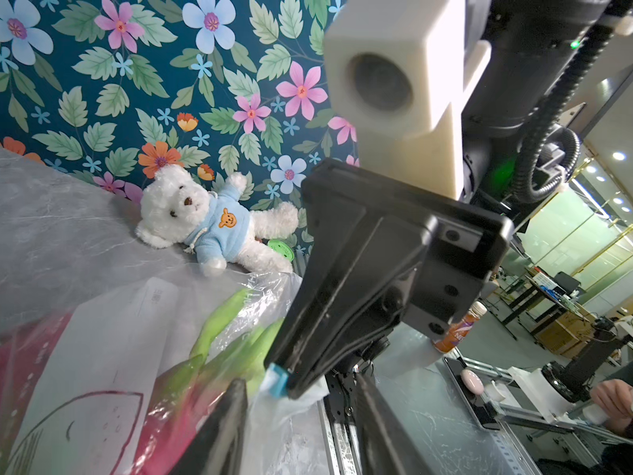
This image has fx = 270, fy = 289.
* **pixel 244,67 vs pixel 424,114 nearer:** pixel 424,114
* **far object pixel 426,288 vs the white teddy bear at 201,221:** the white teddy bear at 201,221
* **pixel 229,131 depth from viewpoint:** 0.562 m
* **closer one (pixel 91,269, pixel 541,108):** pixel 541,108
